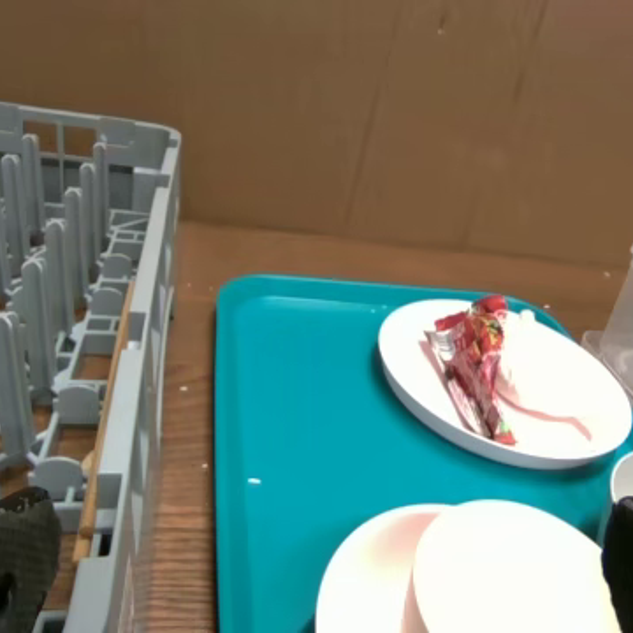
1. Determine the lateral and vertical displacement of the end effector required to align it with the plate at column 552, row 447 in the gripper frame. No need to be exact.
right by 14 cm; down by 17 cm
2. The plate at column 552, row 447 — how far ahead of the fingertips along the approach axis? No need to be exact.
23 cm
